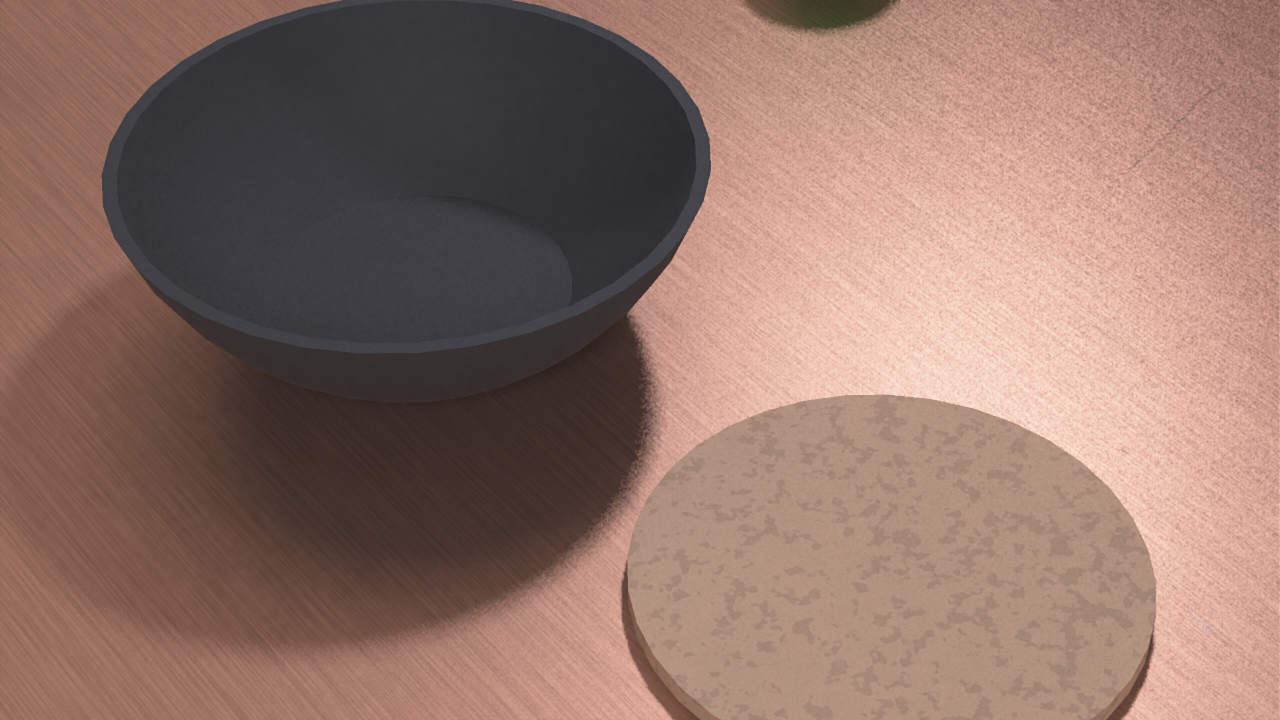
Query: Distance from camera: which is greater, the coaster near <889, 570> or the bowl near <407, 192>?
Result: bowl
Query: Distance from camera: which is greater, point <435, 164> or point <699, 529>?
Result: point <435, 164>
Query: Distance from camera: which is greater, point <1202, 637> or point <764, 242>?
Result: point <764, 242>
Query: Distance from camera: which is greater, point <491, 285> or point <346, 710>?
Result: point <491, 285>
Query: Tell me the distance from the viewpoint to point <755, 108>. (Unit: centimeters) Roughly is fine.
Result: 58
